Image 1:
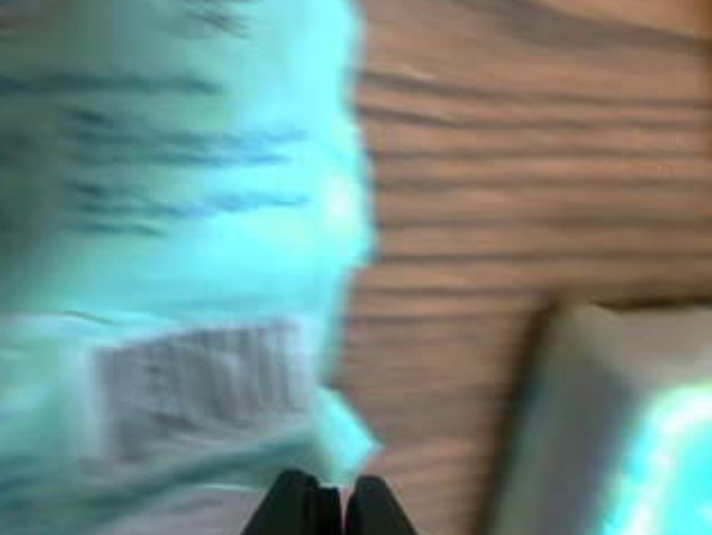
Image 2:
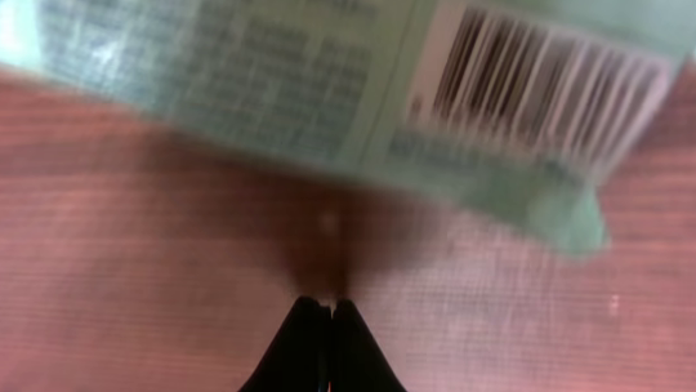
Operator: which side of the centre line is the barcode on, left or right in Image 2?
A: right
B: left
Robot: A
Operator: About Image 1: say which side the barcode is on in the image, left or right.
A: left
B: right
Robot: A
